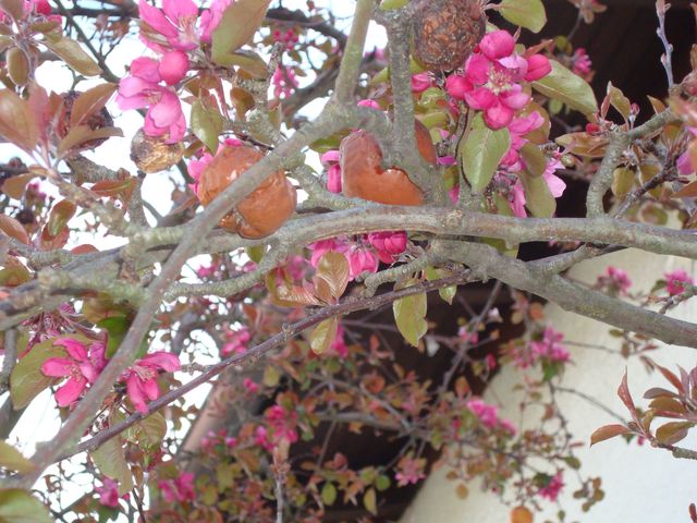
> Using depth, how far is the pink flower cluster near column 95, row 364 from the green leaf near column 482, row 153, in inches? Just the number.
7.4
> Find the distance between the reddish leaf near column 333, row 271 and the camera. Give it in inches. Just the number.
21.1
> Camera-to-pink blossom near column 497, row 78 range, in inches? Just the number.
18.2
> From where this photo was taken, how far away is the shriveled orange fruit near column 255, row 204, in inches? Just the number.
16.7
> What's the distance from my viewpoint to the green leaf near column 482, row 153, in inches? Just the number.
18.1
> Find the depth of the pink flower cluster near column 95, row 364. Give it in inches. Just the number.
19.5
